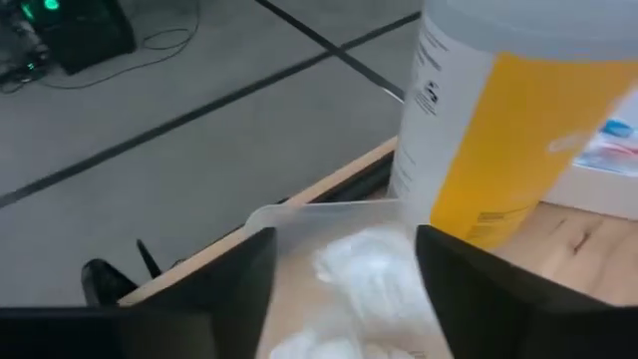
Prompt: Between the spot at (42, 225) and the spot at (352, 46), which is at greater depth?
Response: spot at (352, 46)

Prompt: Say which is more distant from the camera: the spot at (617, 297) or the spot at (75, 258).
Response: spot at (75, 258)

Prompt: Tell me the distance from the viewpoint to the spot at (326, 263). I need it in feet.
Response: 0.9

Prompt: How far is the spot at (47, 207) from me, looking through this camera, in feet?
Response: 4.7

